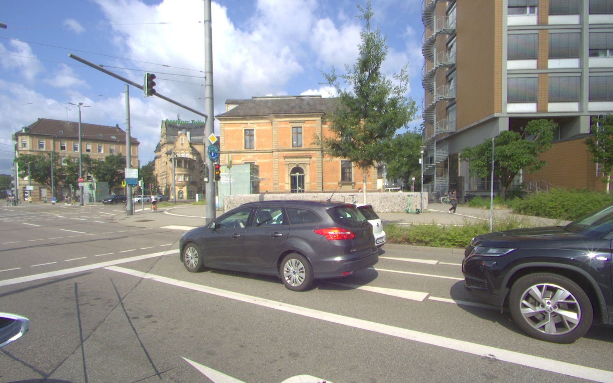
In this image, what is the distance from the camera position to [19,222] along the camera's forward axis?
61.9 ft

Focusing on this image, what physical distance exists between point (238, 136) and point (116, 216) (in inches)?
733

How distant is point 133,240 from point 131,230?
450 cm

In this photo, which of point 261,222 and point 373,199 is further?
point 373,199

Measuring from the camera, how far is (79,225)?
17.7 meters

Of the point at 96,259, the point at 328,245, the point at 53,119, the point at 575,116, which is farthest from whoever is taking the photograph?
the point at 53,119

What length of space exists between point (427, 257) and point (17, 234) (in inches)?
658

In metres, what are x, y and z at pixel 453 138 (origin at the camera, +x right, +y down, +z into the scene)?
(16.97, -6.60, 36.26)

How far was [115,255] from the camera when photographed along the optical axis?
8.57 m

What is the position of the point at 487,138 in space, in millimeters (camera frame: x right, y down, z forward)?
(14852, -4629, 25862)

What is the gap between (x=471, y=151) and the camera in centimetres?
2685

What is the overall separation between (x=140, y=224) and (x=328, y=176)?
977 inches

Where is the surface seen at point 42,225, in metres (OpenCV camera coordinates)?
(-15.03, 1.52, 17.82)

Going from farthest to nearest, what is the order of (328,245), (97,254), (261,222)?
1. (97,254)
2. (261,222)
3. (328,245)

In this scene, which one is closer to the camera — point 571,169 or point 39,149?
point 571,169

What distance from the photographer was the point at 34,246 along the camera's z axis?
1022cm

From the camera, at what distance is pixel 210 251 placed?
623 cm

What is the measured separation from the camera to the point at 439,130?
119ft

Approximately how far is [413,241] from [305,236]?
589 centimetres

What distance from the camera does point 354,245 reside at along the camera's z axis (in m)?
5.08

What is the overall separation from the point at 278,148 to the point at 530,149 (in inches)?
1014

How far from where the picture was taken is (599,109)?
27021 mm

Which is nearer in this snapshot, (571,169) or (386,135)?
(386,135)
